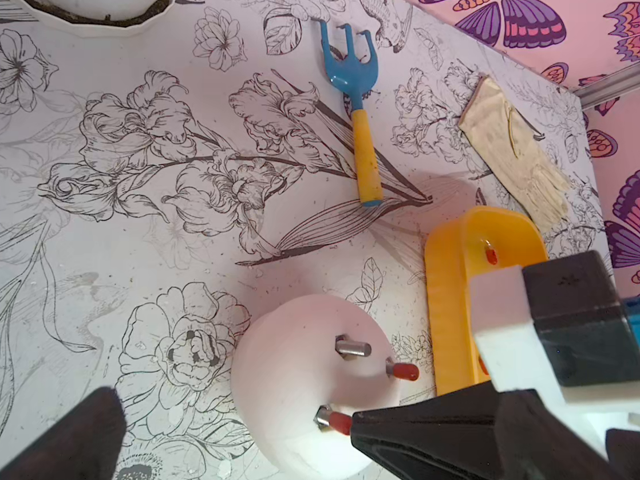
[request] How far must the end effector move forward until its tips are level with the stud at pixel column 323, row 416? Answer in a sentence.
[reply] To be level with the stud at pixel column 323, row 416, the gripper must still advance 8.7 centimeters.
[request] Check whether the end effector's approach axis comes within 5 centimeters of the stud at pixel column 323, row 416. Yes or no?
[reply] no
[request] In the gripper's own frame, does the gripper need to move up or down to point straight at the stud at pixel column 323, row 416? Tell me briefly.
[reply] It's down in the gripper's frame.
